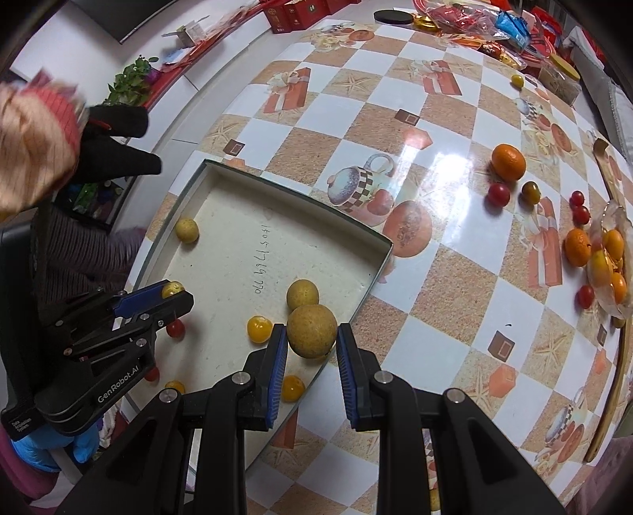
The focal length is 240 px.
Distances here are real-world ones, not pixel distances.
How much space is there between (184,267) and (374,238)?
7.80 inches

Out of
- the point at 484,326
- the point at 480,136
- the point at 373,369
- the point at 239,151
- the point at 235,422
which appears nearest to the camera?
the point at 235,422

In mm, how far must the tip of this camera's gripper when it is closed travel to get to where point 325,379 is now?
82

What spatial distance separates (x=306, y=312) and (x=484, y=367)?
166 mm

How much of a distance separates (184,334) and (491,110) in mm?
445

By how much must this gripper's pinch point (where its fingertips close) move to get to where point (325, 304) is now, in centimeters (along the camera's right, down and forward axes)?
(1.1, -0.9, 6.8)

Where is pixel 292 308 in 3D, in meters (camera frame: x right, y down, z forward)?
(-0.014, 0.029, 0.183)

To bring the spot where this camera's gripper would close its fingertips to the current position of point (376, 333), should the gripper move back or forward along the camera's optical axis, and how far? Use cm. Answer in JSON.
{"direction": "forward", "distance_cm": 5.7}

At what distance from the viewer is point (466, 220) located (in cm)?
18.1

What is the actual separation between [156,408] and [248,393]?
0.03m

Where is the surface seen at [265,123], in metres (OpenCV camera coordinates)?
(-0.055, -0.180, 0.256)

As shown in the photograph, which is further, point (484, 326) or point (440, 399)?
point (484, 326)

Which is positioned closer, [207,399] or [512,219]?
[207,399]

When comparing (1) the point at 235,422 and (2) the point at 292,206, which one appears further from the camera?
(2) the point at 292,206

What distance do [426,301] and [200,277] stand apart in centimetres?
21.4

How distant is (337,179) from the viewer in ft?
0.72

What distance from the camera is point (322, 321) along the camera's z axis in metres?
0.11

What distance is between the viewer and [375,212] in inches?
8.06

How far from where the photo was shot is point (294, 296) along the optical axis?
0.18m

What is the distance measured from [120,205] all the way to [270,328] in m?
1.51

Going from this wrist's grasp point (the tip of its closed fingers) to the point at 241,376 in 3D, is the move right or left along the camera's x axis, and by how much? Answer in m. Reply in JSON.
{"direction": "left", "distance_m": 0.024}

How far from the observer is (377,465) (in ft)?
0.53

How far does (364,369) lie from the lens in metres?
0.08

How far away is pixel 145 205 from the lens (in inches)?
43.63

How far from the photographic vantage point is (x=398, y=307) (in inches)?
7.30

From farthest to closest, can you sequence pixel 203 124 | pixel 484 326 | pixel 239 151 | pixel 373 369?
pixel 203 124 → pixel 239 151 → pixel 484 326 → pixel 373 369

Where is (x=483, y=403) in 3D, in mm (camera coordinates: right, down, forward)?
(149, 115, 148)
